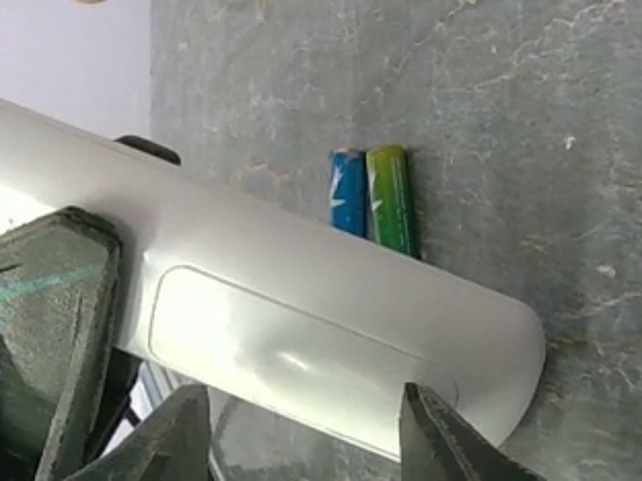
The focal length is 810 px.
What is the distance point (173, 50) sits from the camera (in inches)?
20.93

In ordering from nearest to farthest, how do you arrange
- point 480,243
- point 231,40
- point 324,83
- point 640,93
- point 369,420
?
1. point 640,93
2. point 369,420
3. point 480,243
4. point 324,83
5. point 231,40

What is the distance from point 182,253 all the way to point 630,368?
0.083 m

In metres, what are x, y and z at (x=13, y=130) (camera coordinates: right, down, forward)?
(-0.059, -0.021, 0.157)

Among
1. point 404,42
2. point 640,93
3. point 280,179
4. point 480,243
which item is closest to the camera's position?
point 640,93

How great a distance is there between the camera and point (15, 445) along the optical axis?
0.180 meters

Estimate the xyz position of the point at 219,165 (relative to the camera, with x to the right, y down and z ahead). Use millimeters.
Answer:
(-53, -39, 423)

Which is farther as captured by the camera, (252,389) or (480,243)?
(480,243)

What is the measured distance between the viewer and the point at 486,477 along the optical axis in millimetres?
97

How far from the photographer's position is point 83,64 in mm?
662

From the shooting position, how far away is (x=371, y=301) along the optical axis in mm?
150

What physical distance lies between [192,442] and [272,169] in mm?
211

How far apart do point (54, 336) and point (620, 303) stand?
4.21 inches

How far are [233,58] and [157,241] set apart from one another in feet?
0.828

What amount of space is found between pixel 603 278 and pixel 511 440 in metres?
0.047

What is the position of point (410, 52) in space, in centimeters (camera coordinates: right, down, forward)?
(2.3, -4.9, 21.5)

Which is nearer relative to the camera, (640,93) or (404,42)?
(640,93)

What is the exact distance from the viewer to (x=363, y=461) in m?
0.251

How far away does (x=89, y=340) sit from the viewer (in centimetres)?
15.5

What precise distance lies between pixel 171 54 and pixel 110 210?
1.345 feet

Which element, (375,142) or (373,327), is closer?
(373,327)

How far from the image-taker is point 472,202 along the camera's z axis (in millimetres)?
187

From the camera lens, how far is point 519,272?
16.9 cm
